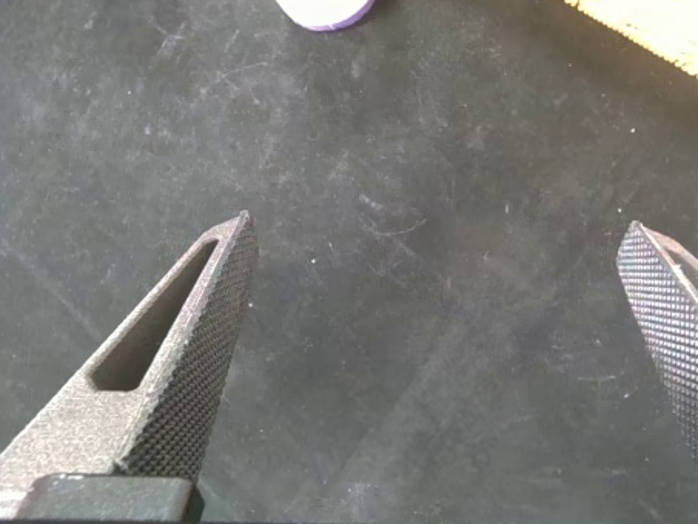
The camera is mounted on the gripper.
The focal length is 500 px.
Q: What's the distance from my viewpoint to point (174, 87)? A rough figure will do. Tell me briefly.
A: From where the picture was taken, point (174, 87) is about 31 cm away.
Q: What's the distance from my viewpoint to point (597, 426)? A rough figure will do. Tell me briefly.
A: From where the picture was taken, point (597, 426) is about 24 cm away.
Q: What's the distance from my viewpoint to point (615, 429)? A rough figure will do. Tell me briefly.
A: From where the picture was taken, point (615, 429) is about 23 cm away.
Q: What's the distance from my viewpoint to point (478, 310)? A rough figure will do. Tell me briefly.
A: From where the picture was taken, point (478, 310) is about 26 cm away.
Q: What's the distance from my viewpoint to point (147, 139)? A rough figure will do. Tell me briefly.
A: From where the picture was taken, point (147, 139) is about 32 cm away.
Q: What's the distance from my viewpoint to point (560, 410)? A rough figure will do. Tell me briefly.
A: From where the picture was taken, point (560, 410) is about 24 cm away.
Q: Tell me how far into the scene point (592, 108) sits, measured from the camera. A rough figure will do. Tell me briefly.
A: The estimated depth of point (592, 108) from the camera is 24 cm.
